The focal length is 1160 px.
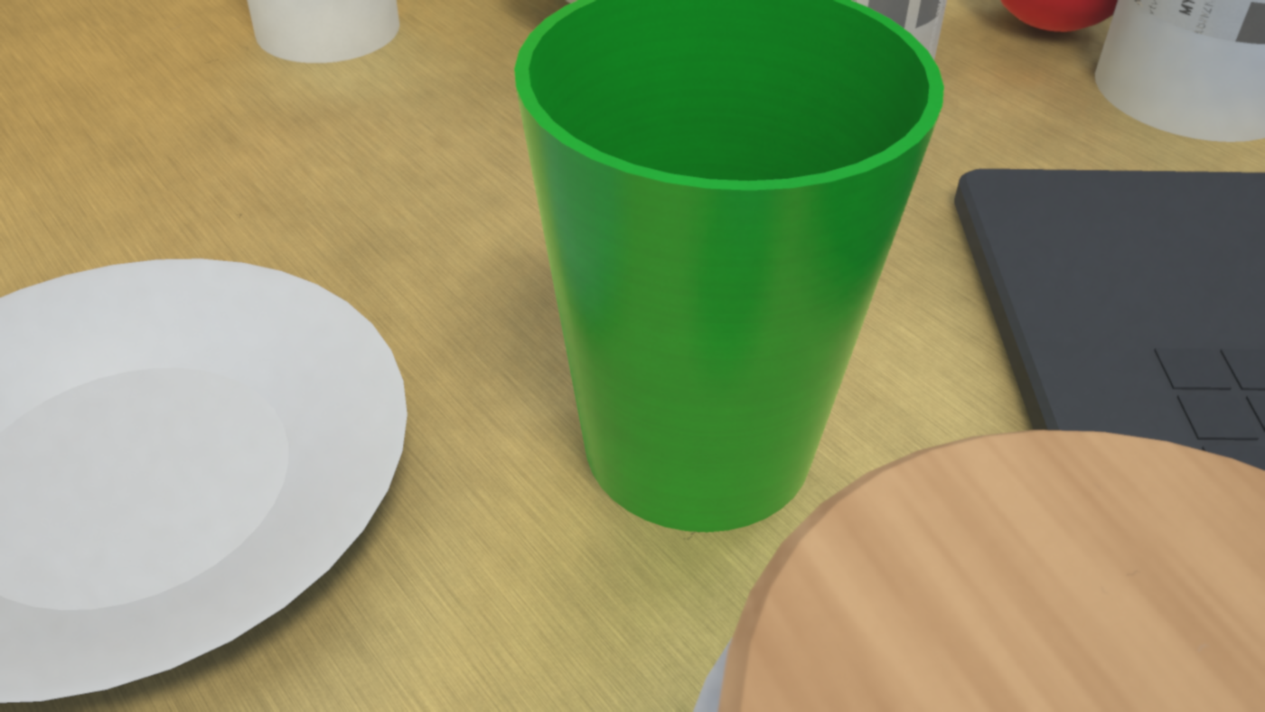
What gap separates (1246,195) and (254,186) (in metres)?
0.340

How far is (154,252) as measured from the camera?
377 millimetres

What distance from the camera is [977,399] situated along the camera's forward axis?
13.11 inches

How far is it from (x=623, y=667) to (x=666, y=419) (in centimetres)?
5.8

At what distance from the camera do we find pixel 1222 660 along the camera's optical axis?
0.106 meters

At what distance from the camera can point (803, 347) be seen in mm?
248

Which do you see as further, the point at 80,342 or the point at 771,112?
the point at 80,342

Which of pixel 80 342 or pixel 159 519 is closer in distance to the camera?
pixel 159 519

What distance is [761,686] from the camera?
0.104m

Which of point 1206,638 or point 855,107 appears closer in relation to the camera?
point 1206,638

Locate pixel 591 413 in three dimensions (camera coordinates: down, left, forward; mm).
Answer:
(14, 10, 283)

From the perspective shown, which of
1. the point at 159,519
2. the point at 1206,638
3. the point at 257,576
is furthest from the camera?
the point at 159,519

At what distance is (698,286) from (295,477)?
131 mm

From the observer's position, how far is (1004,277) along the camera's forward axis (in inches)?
13.98

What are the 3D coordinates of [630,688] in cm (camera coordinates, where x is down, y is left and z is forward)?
(7.5, 0.1, 26.3)

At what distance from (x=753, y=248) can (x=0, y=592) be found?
0.197 metres

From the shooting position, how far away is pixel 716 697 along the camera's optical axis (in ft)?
0.403

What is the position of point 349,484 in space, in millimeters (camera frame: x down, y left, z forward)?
(32, 70, 287)

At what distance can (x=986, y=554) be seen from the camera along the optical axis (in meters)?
0.115

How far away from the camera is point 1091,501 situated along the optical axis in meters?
0.120

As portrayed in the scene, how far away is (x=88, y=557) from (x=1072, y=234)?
30.2 centimetres

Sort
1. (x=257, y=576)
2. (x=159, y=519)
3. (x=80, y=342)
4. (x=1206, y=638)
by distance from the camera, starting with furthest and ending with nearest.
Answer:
1. (x=80, y=342)
2. (x=159, y=519)
3. (x=257, y=576)
4. (x=1206, y=638)

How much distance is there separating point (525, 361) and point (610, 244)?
11.8 centimetres
